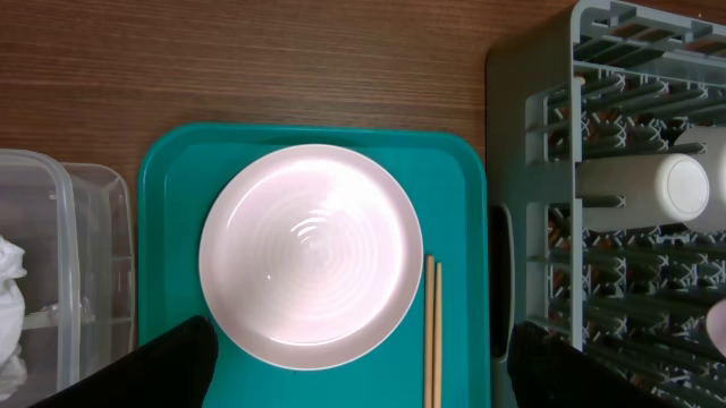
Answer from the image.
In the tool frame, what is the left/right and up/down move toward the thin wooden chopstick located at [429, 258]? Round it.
Right 0.06 metres, down 0.13 metres
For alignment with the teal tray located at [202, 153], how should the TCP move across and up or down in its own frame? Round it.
Left 0.13 metres, down 0.02 metres
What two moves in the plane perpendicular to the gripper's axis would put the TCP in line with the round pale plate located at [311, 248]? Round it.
Left 0.05 metres, down 0.10 metres
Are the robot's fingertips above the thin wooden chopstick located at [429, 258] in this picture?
No
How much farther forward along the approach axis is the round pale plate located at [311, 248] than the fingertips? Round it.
0.20 metres
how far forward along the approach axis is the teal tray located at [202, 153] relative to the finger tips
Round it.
0.21 metres
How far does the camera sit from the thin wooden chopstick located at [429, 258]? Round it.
0.35 metres
